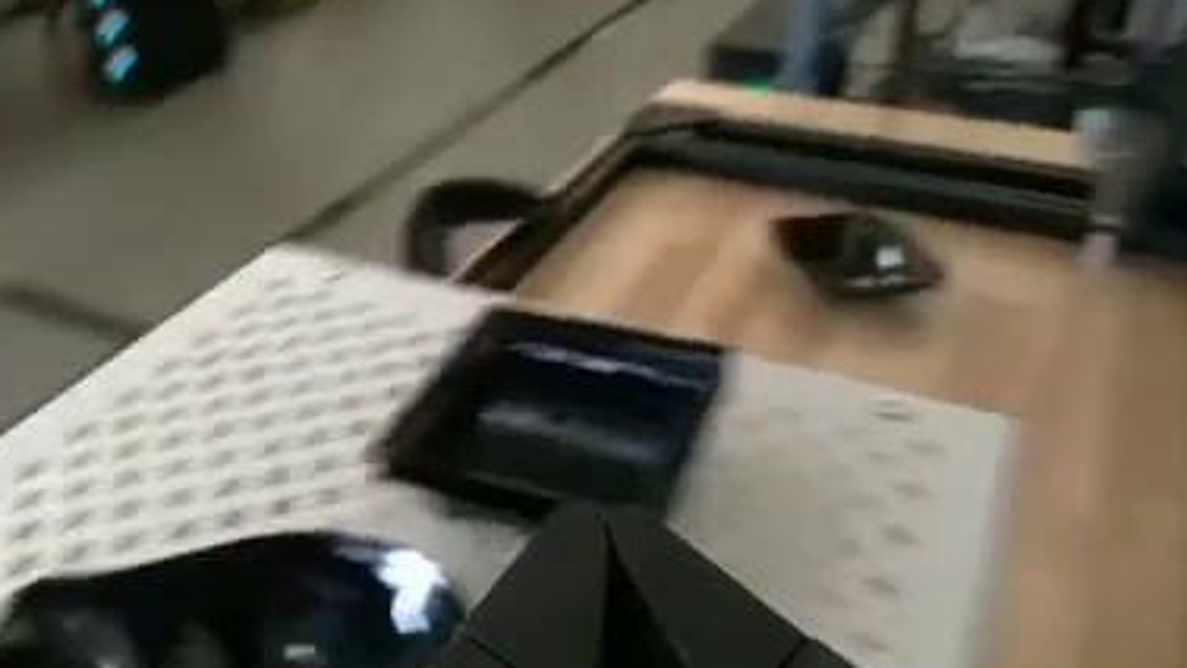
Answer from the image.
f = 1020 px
Prompt: Would a 2.6 cm slot accommodate the small square black plate at [555, 417] widthwise? Answer yes or no.
Response: No

Prompt: Estimate the distance between the camera and the small square black plate at [555, 417]. I need it in cm.
Response: 24.4 cm

